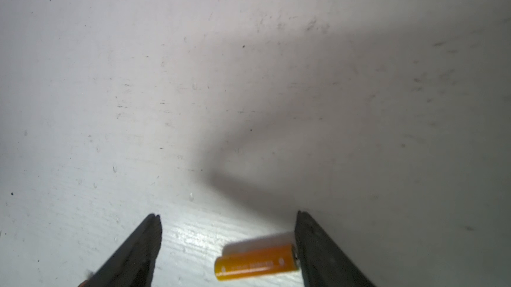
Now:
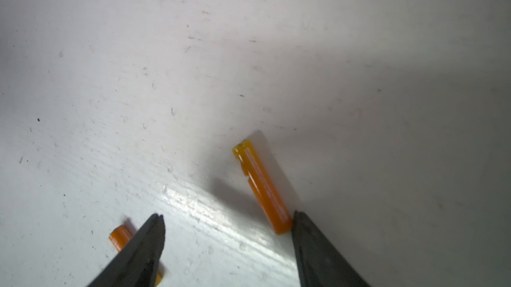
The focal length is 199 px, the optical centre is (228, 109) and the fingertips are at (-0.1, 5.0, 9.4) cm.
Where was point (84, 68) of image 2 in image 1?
[44, 142]
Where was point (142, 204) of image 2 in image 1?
[101, 256]
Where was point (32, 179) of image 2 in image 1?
[10, 251]
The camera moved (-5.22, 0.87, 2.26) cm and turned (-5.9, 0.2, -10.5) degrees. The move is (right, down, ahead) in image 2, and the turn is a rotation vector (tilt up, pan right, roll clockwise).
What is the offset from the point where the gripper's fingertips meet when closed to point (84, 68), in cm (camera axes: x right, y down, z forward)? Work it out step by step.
Match in image 1: (44, 142)
Lens distortion: small
With the camera's turn undone = (44, 142) rotated by (5.9, -0.2, 10.5) degrees = (42, 87)
Disparity in x = 42 - 84 = -42 px
Pixels from centre = 42 - 228 = -186 px
Depth = (focal length * move right - pixels from centre * move ahead) / disparity = (199 * (-5.22) - (-186) * 2.26) / (-42) = (-1038.78 - (-420.36)) / (-42) = -618.42 / (-42) = 14.7 cm
Right of the camera = (x - centre x) * depth / focal length = (84 - 228) * 14.7 / 199 = -10.6 cm
Down from the camera = (y - centre y) * depth / focal length = (68 - 109) * 14.7 / 199 = -3.0 cm
From the fingertips = (right, down, depth) - fingertips = (-10.6, -3.0, 14.7) - (-0.1, 5.0, 9.4) = (-10.5, -8.0, 5.3) cm
Is that point where the fingertips would close? no
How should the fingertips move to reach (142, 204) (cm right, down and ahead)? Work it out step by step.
Match in image 1: (101, 256)
Lens distortion: small
With the camera's turn undone = (101, 256) rotated by (5.9, -0.2, 10.5) degrees = (86, 203)
Disparity in x = 86 - 142 = -56 px
Pixels from centre = 86 - 228 = -142 px
Depth = (focal length * move right - pixels from centre * move ahead) / disparity = (199 * (-5.22) - (-142) * 2.26) / (-56) = (-1038.78 - (-320.92)) / (-56) = -717.86 / (-56) = 12.8 cm
Right of the camera ≈ -5.6 cm
Down from the camera ≈ 5.7 cm
From the fingertips = (right, down, depth) - fingertips = (-5.6, 5.7, 12.8) - (-0.1, 5.0, 9.4) = (-5.5, 0.7, 3.4) cm
Is that point where the fingertips would close? no
